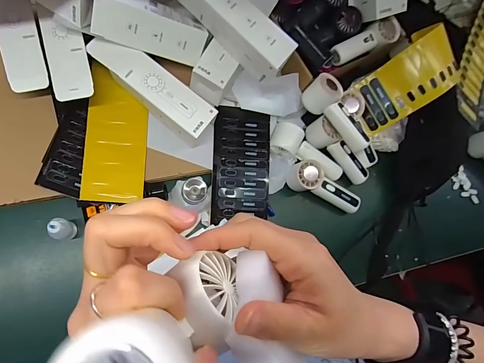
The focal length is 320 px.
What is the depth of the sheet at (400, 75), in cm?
62.2
